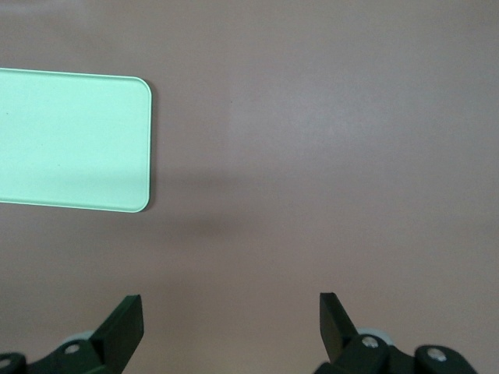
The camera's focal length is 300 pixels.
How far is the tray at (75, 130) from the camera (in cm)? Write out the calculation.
Physical size: about 26.7 cm
Edge pixels: (69, 206), (78, 73)
Apparent size = sqrt((78 - 69)^2 + (206 - 73)^2) = 133 px
Distance = focal length * physical size / apparent size = 300 * 26.7 / 133 = 60.2 cm
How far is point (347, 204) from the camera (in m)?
0.602
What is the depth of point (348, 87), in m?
0.568
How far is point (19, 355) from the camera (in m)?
0.099
